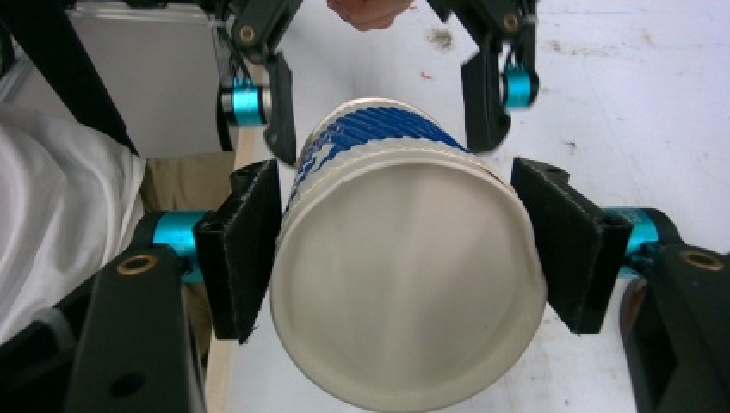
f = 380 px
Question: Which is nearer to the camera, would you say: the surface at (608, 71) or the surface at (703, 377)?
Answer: surface at (703, 377)

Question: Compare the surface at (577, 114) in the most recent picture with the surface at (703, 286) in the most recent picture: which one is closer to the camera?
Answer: surface at (703, 286) in the most recent picture

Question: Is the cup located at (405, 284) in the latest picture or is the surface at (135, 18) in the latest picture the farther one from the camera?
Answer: surface at (135, 18) in the latest picture

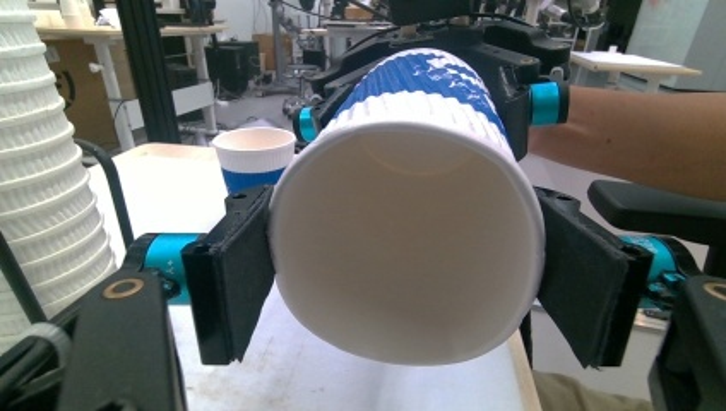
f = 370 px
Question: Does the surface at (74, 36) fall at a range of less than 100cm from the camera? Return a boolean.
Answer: false

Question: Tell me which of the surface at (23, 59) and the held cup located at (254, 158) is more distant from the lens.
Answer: held cup located at (254, 158)

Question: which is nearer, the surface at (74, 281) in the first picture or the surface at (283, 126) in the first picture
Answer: surface at (283, 126) in the first picture

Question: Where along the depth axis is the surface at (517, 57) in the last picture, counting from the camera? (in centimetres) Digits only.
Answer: 15.0

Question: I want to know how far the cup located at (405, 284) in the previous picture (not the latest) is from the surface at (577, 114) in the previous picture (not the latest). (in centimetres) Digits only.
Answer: 31.3

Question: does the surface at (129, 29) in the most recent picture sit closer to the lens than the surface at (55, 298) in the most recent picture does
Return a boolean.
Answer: false

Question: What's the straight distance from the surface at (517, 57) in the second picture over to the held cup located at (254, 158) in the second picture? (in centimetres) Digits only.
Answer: 24.9

